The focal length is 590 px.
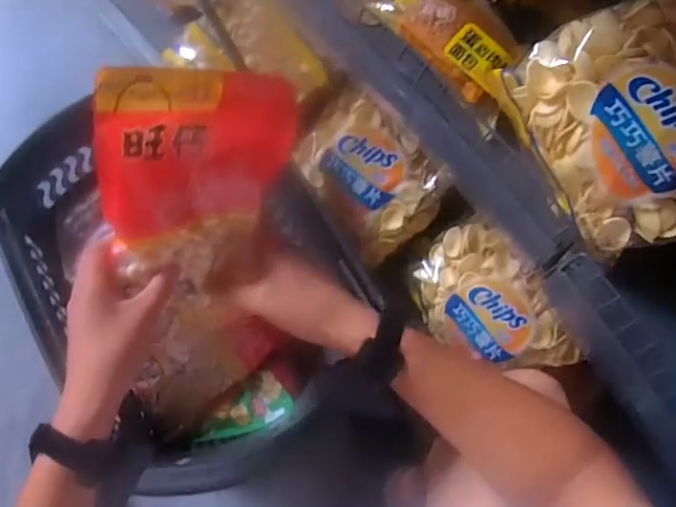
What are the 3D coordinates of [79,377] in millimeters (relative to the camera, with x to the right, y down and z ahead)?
(-187, 90, 392)

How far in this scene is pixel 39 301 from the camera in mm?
594

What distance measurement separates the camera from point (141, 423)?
716 mm

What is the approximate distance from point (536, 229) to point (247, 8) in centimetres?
53.0

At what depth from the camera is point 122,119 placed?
0.396 meters

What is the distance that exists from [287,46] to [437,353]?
0.506 meters

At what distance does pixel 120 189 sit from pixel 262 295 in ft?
0.443

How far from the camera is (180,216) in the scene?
0.449 m

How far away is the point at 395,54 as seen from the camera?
0.590 metres

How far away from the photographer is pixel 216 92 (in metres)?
0.428

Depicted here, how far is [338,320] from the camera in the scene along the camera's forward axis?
444 mm

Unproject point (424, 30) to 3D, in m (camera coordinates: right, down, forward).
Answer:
(0.092, -0.228, 0.570)

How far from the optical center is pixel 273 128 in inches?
18.22

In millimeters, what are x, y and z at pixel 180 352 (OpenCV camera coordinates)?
(-201, 126, 726)

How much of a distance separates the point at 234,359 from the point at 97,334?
378 mm

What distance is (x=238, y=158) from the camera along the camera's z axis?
17.95 inches
